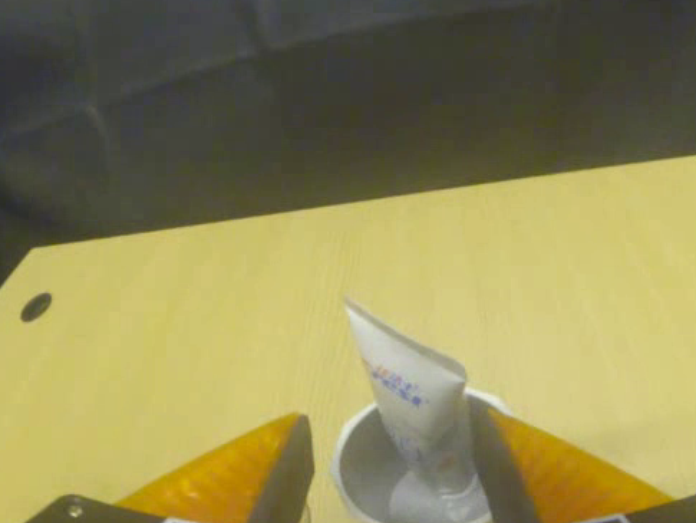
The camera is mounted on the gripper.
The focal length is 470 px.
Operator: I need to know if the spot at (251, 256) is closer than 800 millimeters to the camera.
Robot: yep
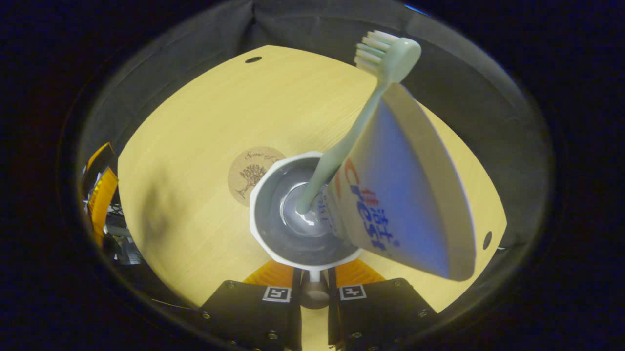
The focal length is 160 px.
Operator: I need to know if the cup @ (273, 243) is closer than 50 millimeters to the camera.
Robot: nope
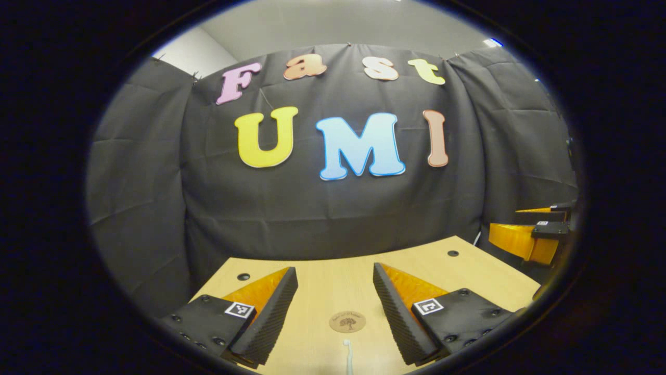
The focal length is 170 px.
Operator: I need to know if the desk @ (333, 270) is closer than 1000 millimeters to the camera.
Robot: yep
